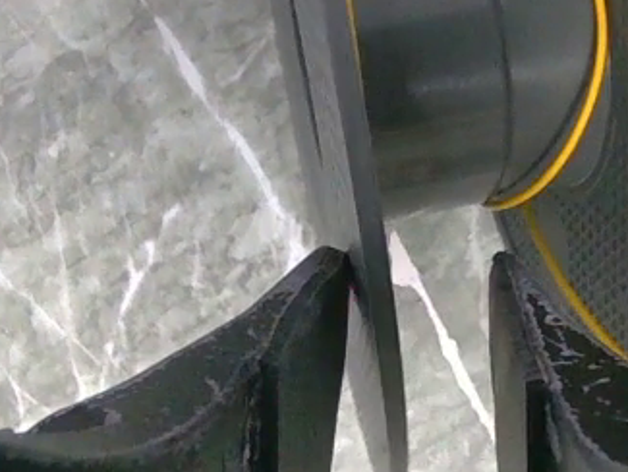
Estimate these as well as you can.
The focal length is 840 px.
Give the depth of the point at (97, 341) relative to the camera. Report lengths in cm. around 30.8cm
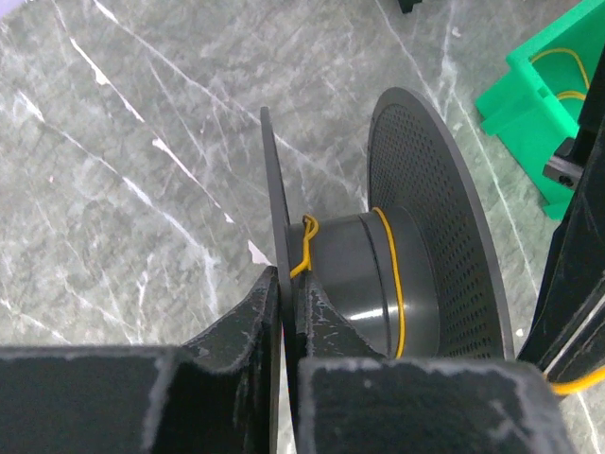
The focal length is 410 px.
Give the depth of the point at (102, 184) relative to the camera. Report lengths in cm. around 33.0cm
